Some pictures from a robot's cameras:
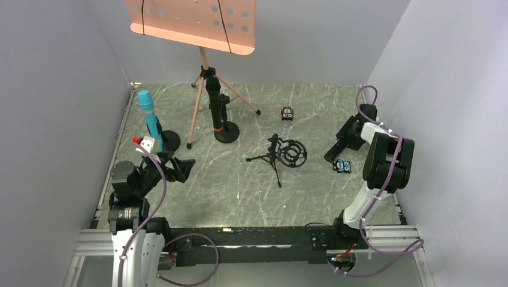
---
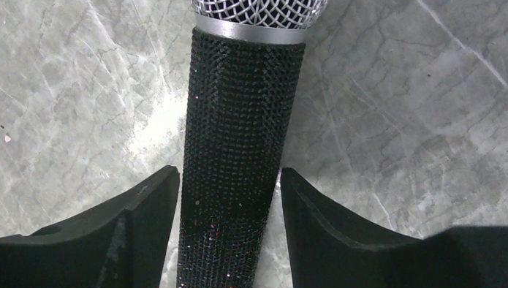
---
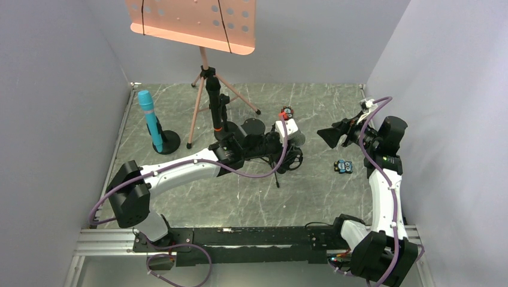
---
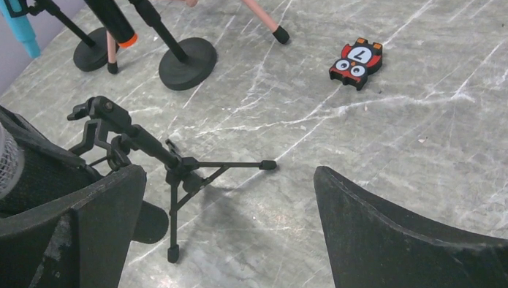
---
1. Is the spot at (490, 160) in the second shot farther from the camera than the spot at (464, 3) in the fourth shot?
No.
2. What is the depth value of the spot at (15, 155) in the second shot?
About 19 cm.
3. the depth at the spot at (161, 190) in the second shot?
About 11 cm.
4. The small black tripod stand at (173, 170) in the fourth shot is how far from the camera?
About 36 cm.
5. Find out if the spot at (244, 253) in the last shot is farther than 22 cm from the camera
Yes.
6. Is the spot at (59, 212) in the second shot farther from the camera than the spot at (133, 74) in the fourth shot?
No.
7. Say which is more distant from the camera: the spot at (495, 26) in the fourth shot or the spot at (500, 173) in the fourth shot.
The spot at (495, 26) in the fourth shot.
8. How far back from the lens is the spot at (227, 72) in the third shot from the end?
About 10 cm.
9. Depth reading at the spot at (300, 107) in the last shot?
About 45 cm.
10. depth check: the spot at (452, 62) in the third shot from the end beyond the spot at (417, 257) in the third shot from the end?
Yes.
